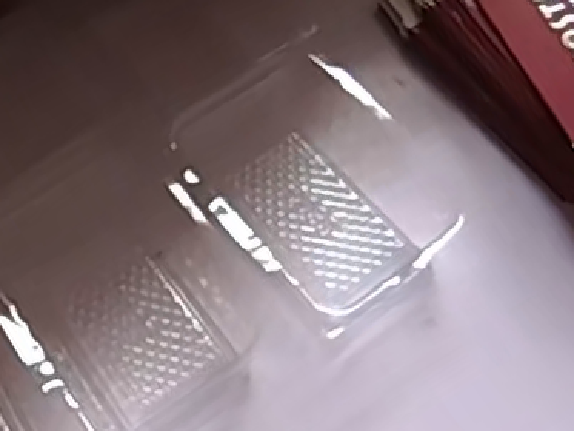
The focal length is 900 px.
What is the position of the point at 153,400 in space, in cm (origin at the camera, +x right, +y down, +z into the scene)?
(-5.5, 7.6, 37.5)

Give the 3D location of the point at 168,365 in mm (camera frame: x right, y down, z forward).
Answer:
(-50, 62, 381)

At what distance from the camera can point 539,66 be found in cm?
41.2

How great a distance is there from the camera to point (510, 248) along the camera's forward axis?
0.409 meters

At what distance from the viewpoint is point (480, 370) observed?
38.4cm

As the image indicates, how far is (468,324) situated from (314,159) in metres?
0.101

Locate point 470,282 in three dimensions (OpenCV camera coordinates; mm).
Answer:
(80, 29, 402)

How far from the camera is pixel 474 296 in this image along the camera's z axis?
399 mm

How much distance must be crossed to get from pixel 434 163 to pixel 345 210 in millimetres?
55

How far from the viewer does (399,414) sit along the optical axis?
376mm

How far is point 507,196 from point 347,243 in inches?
3.25

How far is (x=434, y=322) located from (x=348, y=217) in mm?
59

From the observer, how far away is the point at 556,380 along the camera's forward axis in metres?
0.381

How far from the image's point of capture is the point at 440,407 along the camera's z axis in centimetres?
37.7

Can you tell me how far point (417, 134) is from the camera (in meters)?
0.440

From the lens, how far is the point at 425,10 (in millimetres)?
451

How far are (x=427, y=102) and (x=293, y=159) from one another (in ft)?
0.263
